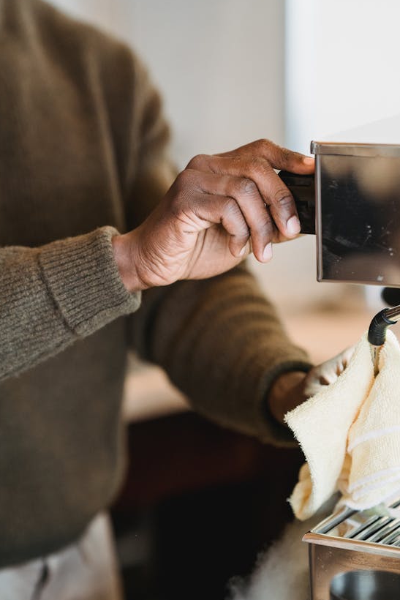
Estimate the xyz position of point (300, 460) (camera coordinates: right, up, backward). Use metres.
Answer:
(0.08, -0.14, -0.75)

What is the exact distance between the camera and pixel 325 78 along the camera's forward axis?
0.98 meters

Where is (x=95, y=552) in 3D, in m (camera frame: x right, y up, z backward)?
(-0.14, -0.34, -1.22)

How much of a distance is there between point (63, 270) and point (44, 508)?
49cm

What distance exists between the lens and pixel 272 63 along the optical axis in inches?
81.6

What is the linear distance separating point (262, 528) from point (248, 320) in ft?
0.72

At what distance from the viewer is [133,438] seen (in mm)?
2159

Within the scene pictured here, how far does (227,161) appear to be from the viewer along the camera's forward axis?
63cm

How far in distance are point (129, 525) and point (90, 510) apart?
1093mm

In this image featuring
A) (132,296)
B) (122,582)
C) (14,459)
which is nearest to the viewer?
(132,296)

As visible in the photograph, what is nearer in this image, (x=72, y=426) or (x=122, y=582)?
(x=72, y=426)

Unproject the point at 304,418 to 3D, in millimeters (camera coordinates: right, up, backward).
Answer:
(76, -86, -648)

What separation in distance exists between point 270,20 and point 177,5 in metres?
0.36

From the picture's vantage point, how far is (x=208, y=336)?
101 centimetres

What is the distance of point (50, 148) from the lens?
106cm

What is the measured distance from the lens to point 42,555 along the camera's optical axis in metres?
1.12

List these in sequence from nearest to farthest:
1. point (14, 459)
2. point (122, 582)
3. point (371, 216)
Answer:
point (371, 216), point (14, 459), point (122, 582)

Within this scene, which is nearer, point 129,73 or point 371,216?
point 371,216

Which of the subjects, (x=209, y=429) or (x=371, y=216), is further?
(x=209, y=429)

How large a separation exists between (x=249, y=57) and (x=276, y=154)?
5.26 feet

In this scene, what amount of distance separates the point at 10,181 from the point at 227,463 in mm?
1353

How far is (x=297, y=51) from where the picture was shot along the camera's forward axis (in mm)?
1981

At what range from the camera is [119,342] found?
1132mm
